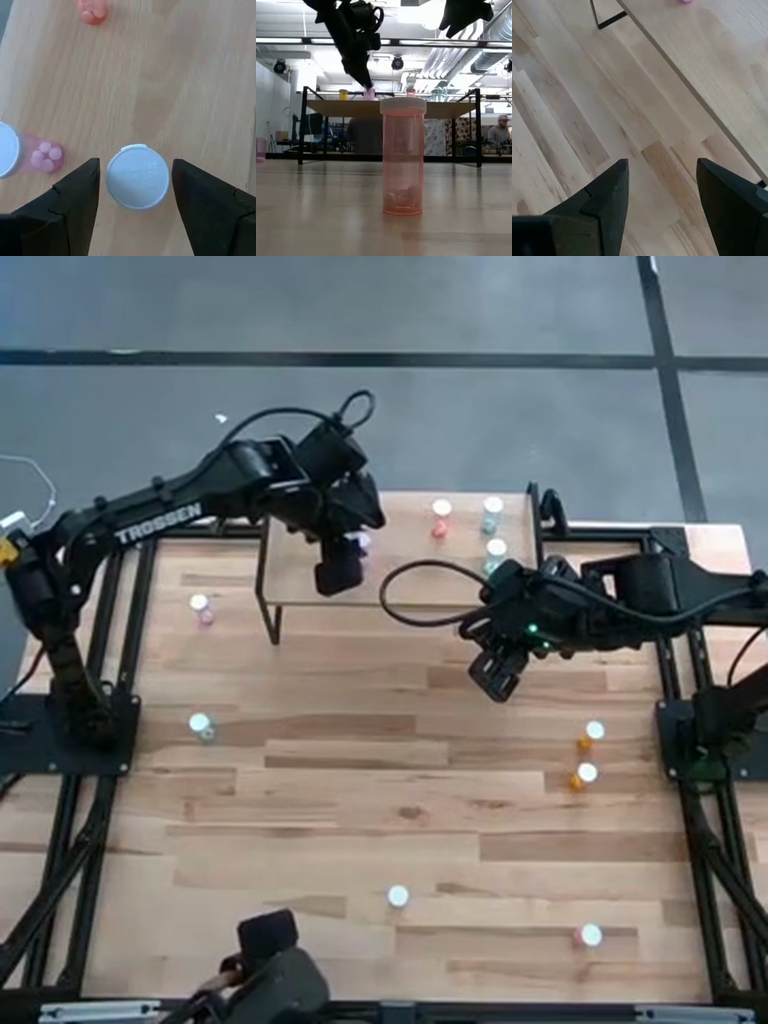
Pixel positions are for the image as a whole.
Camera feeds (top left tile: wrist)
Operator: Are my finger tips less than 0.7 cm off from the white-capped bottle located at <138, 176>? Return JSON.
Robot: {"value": false}
